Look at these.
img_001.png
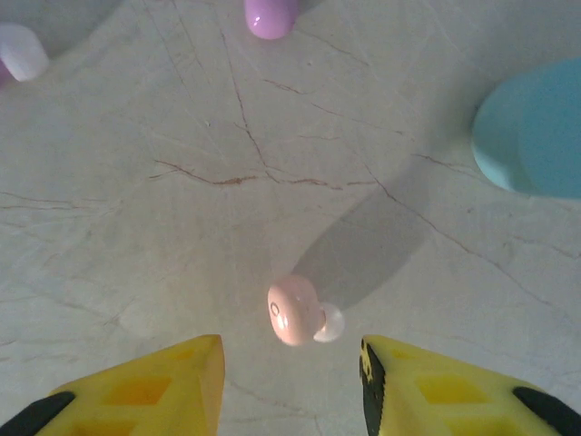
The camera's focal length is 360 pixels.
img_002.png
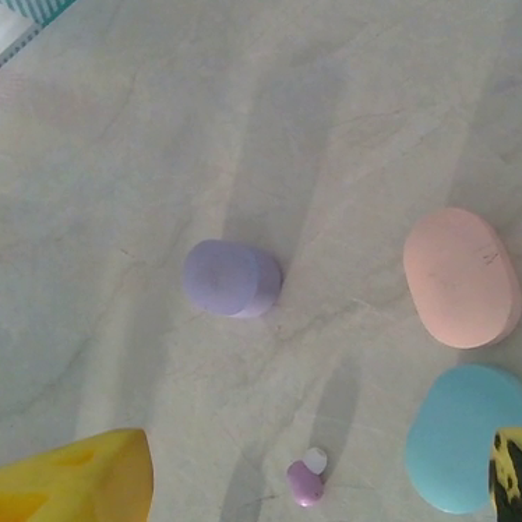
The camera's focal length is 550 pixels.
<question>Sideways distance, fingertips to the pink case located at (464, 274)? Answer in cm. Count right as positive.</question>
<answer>6.0</answer>
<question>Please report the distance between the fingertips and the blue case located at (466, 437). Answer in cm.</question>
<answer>13.8</answer>
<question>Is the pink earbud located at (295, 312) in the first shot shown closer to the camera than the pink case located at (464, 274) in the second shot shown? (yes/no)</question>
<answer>Yes.</answer>
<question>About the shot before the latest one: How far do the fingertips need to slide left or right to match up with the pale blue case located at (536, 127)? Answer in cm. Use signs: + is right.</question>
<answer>6.6</answer>
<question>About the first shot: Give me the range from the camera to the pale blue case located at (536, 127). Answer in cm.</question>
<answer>9.6</answer>
